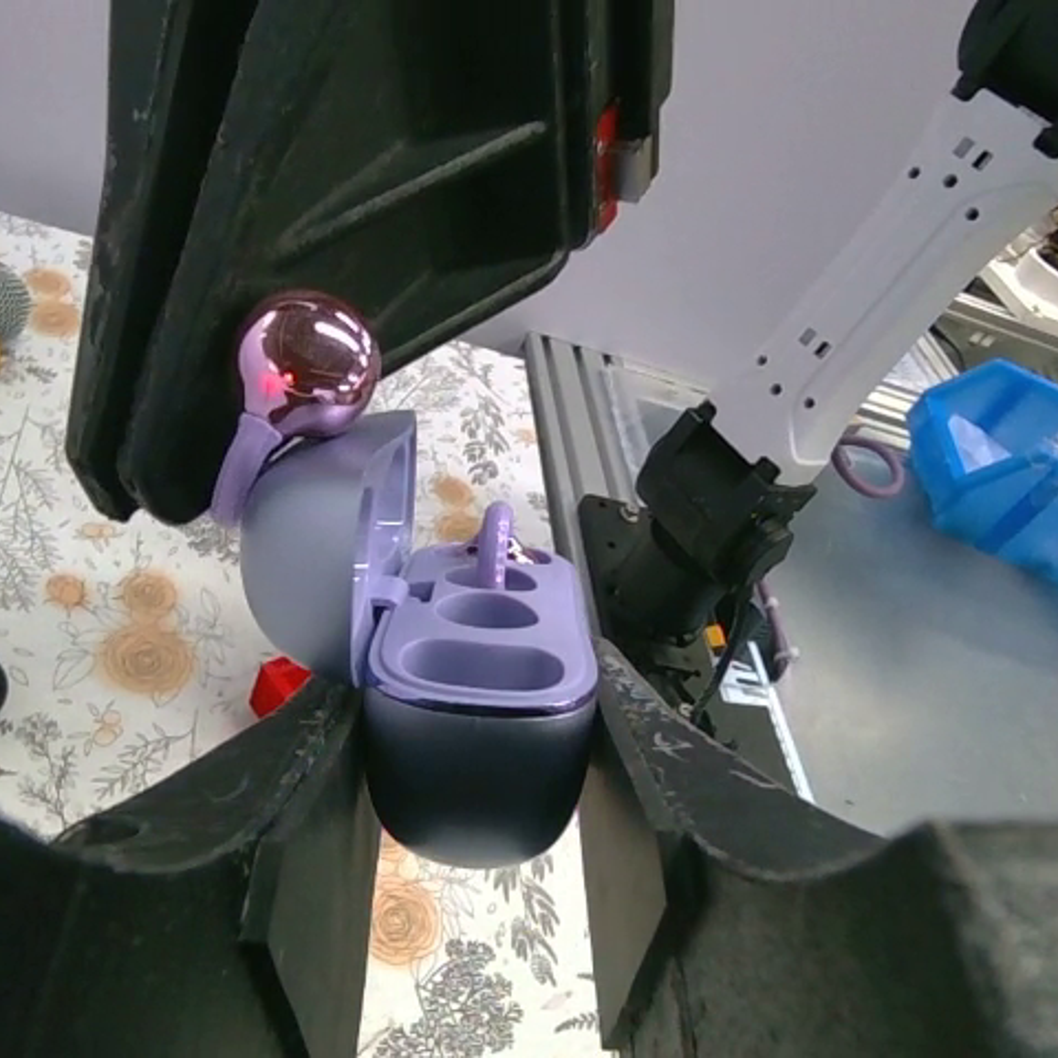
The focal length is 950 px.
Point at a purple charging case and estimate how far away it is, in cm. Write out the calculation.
Position in the image: (470, 662)
Endpoints: (320, 441), (561, 829)
Span in pixels = √((561 - 320)² + (829 - 441)²) = 457 px
Real span ≈ 5.4 cm
Depth = focal length × real span / span in pixels = 950 × 5.4 / 457 = 11.2 cm
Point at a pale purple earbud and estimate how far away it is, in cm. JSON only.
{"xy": [309, 353], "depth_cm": 11.7}
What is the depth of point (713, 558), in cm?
51.8
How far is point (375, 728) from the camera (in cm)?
10.5
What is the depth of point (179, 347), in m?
0.111
